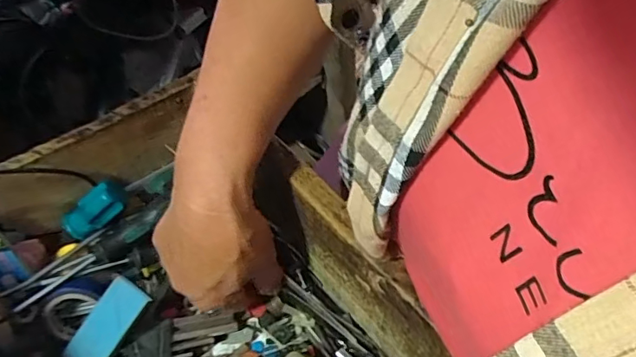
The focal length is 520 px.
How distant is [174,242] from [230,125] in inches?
3.72

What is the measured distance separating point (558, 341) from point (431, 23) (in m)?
0.13

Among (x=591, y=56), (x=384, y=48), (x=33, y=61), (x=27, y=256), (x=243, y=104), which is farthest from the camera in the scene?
(x=33, y=61)

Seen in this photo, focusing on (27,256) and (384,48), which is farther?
(27,256)

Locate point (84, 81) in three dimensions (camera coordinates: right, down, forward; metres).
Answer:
(-0.332, -0.139, 0.734)

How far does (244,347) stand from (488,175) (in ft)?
0.89

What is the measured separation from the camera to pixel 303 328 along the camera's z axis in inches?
16.15

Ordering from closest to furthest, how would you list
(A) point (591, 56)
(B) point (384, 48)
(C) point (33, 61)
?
(A) point (591, 56), (B) point (384, 48), (C) point (33, 61)

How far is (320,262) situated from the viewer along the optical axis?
1.328 feet

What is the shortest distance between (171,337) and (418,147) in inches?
10.50

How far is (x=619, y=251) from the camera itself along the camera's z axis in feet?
0.55

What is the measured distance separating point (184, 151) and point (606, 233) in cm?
24.3

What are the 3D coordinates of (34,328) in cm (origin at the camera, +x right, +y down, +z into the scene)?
(-21.3, 11.3, 38.7)

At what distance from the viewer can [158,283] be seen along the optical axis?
1.399 feet

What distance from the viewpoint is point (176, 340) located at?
390 mm

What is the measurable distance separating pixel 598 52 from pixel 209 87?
0.741ft

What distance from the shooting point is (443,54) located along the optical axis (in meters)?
0.20

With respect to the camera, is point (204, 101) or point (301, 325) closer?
point (204, 101)

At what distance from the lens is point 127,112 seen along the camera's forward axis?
1.329 ft

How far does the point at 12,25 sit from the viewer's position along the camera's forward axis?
72.1cm

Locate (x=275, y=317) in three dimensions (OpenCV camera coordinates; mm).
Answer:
(-35, 112, 416)

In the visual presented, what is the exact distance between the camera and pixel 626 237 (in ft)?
0.54
